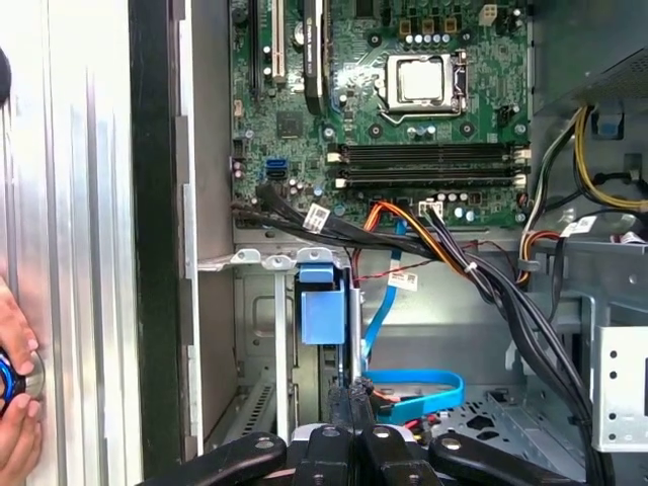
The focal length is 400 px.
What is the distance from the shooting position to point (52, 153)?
0.361 metres

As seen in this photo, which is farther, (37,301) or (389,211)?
(37,301)

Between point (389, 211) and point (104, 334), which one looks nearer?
point (389, 211)

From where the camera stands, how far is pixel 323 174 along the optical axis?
335 millimetres

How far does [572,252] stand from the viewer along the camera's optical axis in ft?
0.871

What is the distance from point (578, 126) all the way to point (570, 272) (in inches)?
4.84

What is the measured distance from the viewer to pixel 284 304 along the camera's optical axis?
20.1 centimetres

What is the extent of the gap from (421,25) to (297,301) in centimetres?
26.1

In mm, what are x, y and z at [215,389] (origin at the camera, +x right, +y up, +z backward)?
(-76, -100, -284)

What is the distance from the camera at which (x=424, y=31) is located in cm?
32.4

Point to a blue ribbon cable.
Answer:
[443, 398]

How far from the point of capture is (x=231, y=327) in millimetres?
342

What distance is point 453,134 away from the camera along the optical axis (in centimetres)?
32.9

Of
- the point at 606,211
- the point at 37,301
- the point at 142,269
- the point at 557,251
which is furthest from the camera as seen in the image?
the point at 37,301

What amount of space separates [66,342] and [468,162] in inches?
15.41

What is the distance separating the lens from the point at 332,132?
33.2 centimetres

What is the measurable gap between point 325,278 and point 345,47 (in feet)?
0.752

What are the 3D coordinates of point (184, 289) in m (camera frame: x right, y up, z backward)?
(-0.065, -0.019, -0.189)
